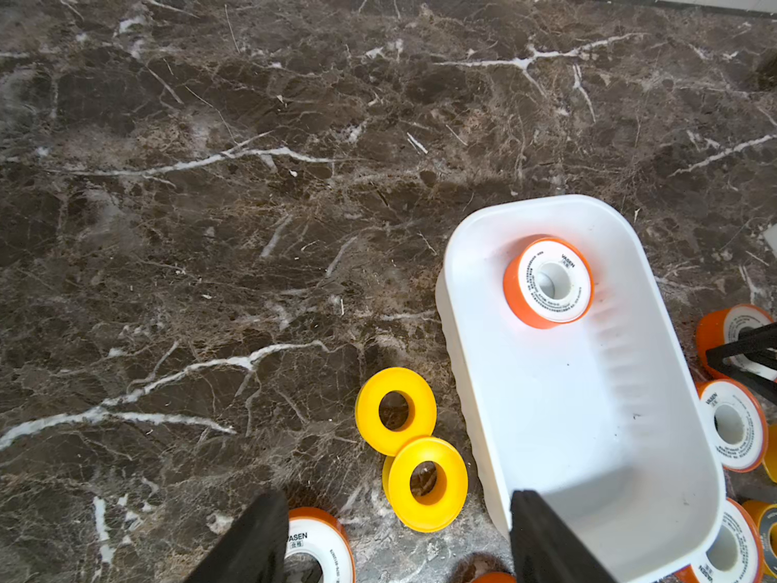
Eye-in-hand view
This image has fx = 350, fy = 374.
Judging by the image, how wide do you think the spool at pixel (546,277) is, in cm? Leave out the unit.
7.0
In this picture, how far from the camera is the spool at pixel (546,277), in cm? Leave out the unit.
29.9
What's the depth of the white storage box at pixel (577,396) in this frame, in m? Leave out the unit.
0.297
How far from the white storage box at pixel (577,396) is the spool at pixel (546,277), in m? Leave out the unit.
0.098
